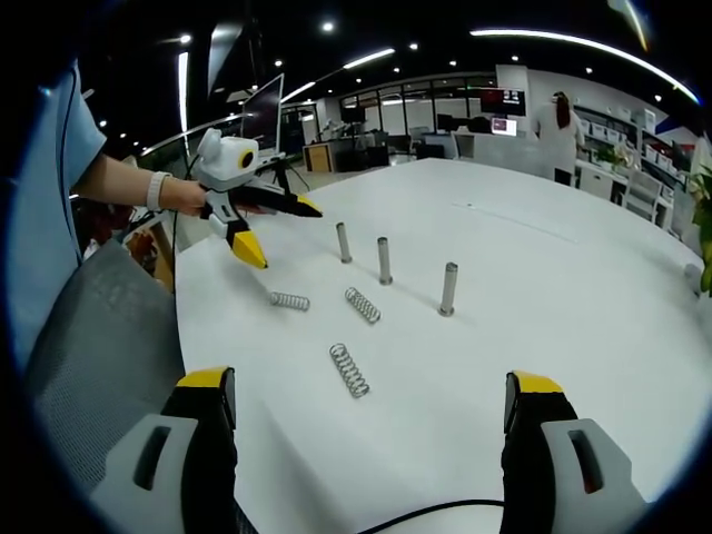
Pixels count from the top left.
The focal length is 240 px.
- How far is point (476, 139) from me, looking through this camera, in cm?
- 98.6 cm
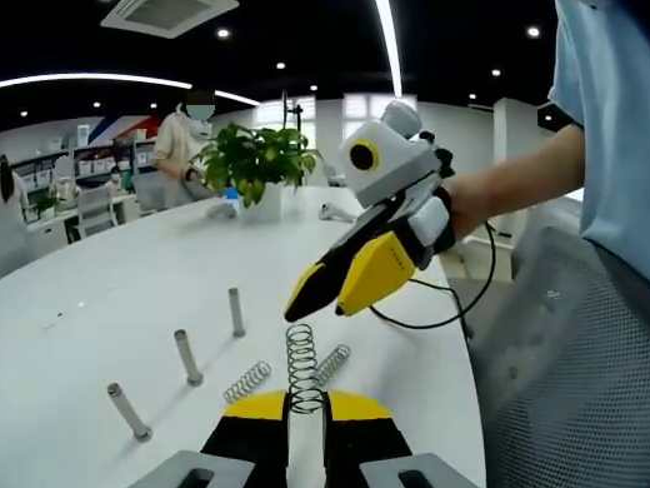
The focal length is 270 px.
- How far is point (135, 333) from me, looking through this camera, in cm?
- 25.8 cm
